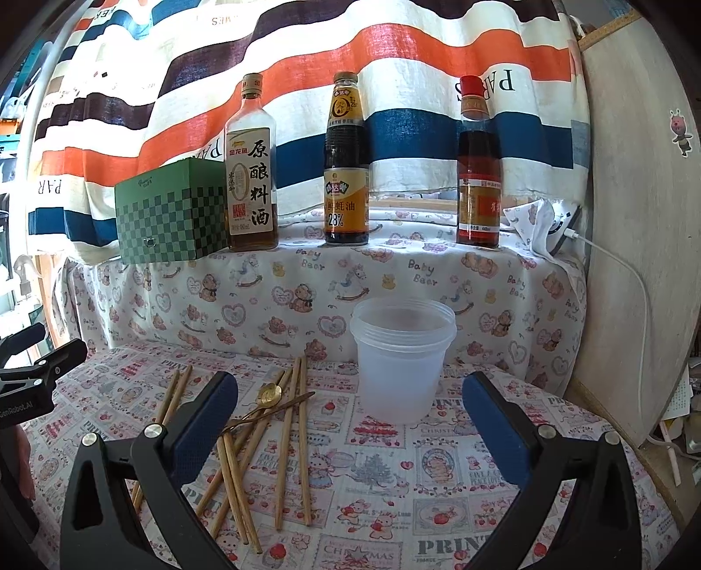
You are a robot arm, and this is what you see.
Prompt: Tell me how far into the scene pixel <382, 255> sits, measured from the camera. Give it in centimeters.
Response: About 30.5 cm

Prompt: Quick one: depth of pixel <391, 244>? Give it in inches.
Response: About 13.7 in

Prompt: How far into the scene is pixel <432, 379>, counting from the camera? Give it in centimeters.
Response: About 22.6 cm

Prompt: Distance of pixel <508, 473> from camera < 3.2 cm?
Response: No

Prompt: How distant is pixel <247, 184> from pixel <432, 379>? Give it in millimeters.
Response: About 306 mm

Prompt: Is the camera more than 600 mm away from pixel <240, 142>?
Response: No

